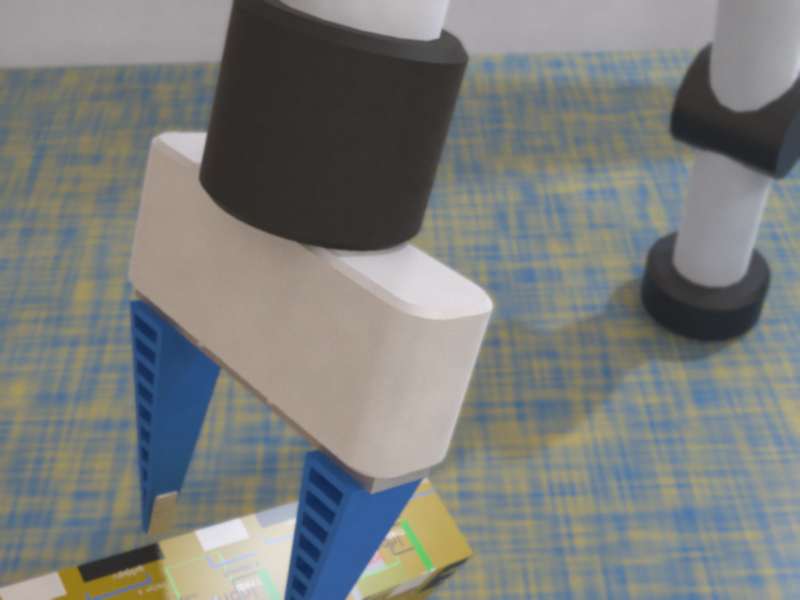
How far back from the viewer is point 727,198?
0.613 metres

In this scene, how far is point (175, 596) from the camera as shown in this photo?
1.025 ft

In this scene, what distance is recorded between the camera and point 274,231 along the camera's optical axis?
0.273 m

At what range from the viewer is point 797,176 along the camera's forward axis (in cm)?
79.4

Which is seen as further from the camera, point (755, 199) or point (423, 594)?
point (755, 199)

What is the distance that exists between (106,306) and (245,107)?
462mm

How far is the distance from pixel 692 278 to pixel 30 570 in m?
0.409

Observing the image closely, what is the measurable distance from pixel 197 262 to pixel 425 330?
0.086m

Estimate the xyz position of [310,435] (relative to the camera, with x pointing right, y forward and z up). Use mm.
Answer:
(-24, 294, -36)

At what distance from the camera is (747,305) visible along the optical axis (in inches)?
25.66

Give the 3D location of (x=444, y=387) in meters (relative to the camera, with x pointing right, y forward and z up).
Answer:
(0.011, 0.272, -0.022)

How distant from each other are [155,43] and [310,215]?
0.802 metres

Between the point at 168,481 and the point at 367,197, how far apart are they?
14.6 centimetres

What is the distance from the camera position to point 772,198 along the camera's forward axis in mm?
775

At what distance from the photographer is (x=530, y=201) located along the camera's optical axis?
77.6 cm

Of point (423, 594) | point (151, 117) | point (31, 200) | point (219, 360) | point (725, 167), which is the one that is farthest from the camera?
point (151, 117)

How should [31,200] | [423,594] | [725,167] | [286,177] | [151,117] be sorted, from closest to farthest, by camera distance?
[286,177] < [423,594] < [725,167] < [31,200] < [151,117]

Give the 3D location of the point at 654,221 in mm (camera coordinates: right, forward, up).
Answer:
(177, 758, 55)

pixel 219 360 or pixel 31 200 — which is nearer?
pixel 219 360

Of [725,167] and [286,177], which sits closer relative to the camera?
[286,177]

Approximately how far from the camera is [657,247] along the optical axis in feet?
2.246

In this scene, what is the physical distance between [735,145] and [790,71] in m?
0.048

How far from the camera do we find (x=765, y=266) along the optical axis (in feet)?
2.200
